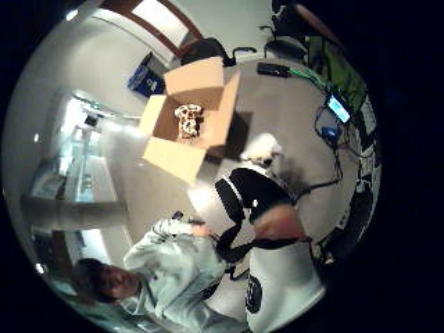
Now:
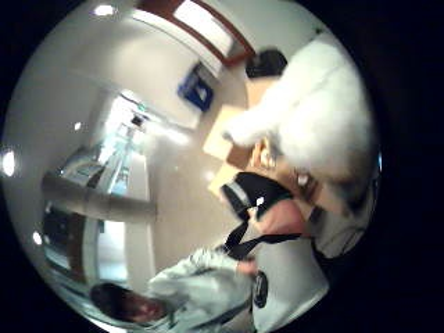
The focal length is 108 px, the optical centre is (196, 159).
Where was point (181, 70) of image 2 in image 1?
[132, 63]
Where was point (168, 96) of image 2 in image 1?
[120, 91]
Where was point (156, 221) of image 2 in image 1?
[128, 220]
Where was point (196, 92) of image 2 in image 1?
[146, 83]
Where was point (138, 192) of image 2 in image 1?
[104, 194]
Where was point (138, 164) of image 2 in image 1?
[98, 167]
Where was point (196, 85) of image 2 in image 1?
[146, 76]
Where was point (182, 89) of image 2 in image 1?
[133, 82]
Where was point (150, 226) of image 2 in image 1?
[124, 227]
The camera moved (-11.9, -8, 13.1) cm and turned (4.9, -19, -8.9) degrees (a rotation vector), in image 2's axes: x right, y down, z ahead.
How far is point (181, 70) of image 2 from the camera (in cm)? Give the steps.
In image 1: (132, 63)
Lens distortion: too large to triangulate
Depth by eye ≈ 183.0 cm
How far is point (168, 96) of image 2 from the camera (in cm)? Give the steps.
In image 1: (120, 91)
Lens distortion: too large to triangulate
Depth by eye ≈ 198.1 cm
